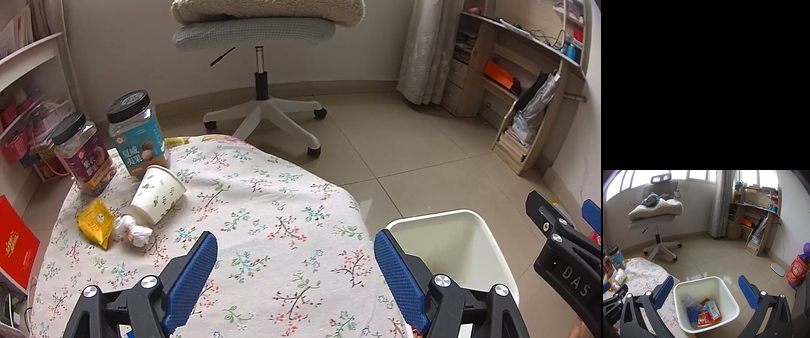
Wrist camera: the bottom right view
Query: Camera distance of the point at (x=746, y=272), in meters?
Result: From the viewpoint of this photo, the point at (x=746, y=272) is 0.783 m away.
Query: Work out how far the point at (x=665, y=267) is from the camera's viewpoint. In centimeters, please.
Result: The depth of the point at (x=665, y=267) is 76.0 cm.
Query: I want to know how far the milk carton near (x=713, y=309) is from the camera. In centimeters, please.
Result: The milk carton near (x=713, y=309) sits 36.5 cm from the camera.
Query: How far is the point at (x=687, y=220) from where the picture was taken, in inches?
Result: From the viewpoint of this photo, the point at (x=687, y=220) is 50.4 in away.
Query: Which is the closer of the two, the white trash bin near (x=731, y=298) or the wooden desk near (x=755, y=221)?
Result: Of the white trash bin near (x=731, y=298) and the wooden desk near (x=755, y=221), the camera is closer to the white trash bin.
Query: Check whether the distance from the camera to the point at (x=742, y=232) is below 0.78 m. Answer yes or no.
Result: No
